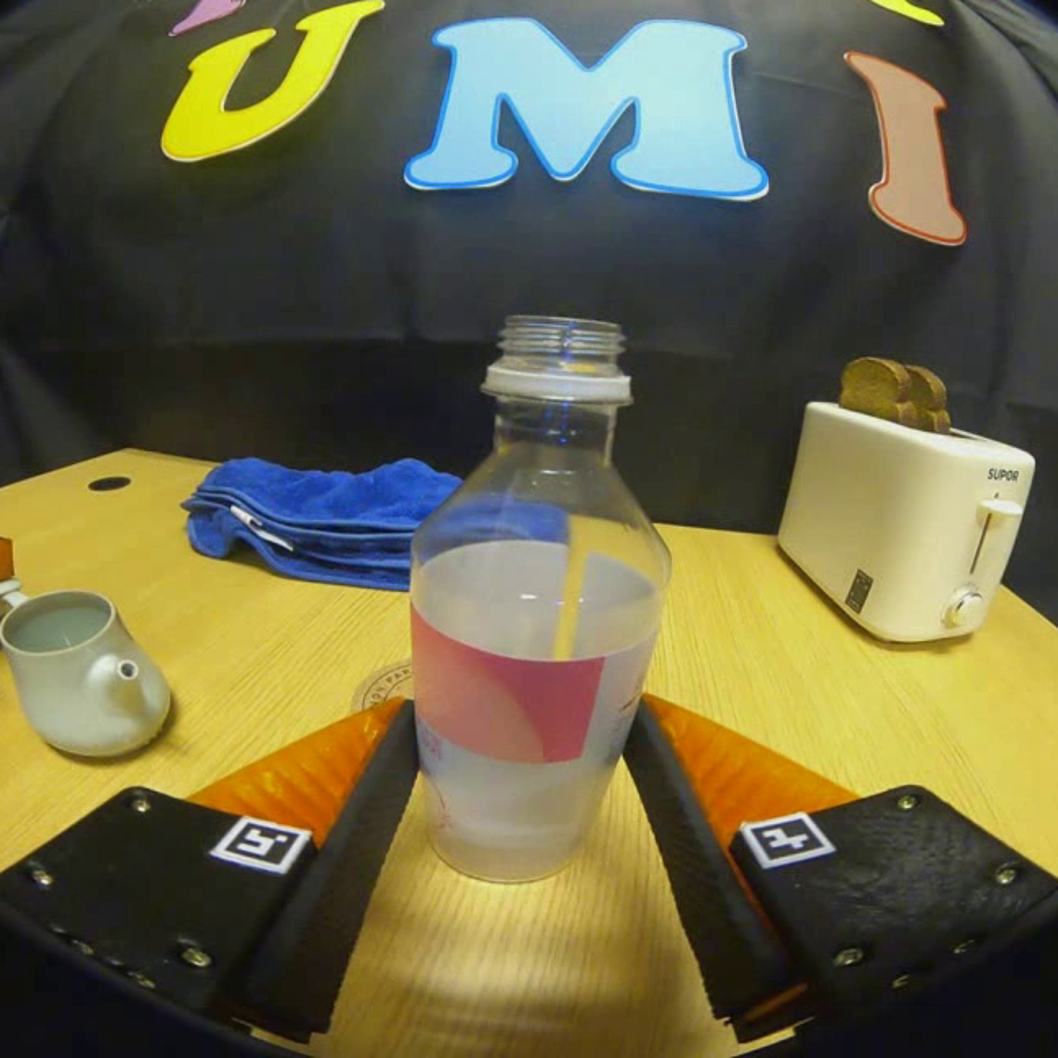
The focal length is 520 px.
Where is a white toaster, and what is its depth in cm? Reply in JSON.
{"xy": [903, 519], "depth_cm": 27.4}
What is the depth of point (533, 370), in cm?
10.2
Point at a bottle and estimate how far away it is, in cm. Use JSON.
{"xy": [535, 615], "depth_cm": 9.8}
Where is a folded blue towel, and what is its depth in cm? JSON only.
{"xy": [322, 515], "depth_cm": 37.2}
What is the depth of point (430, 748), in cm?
11.6
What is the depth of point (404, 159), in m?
0.44
